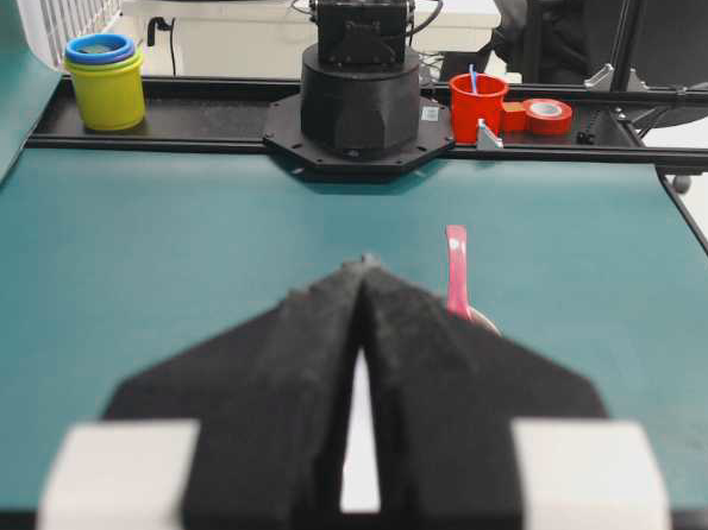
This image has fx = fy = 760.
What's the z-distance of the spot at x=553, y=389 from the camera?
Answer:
0.072 meters.
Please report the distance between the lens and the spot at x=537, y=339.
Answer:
0.564 meters.
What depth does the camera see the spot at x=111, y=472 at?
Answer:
0.062 meters.
